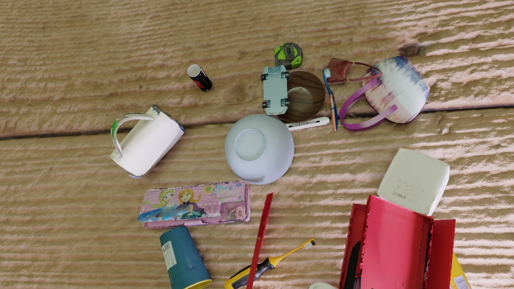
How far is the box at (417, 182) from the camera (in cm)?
69.0
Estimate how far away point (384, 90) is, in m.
0.709
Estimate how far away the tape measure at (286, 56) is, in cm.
82.3
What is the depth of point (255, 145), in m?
0.712
